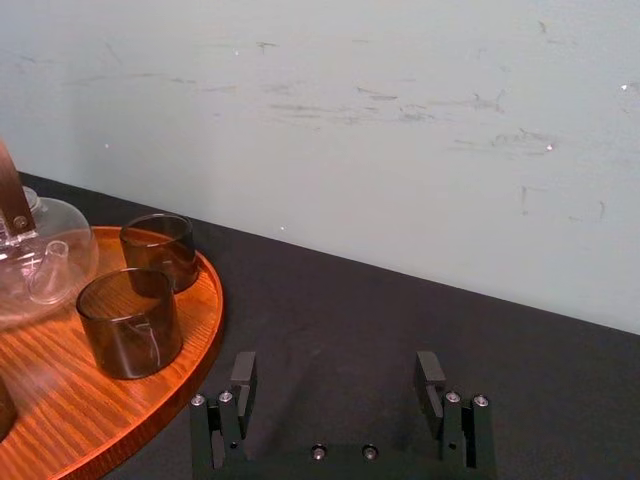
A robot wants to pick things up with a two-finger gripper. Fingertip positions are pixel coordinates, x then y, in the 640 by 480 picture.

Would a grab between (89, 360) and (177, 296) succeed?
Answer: Yes

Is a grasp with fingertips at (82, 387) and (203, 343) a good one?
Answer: No

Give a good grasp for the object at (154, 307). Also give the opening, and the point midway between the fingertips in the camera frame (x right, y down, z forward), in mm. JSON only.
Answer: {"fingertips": [[68, 340], [189, 306]], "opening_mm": 86, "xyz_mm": [-145, 58, 299]}

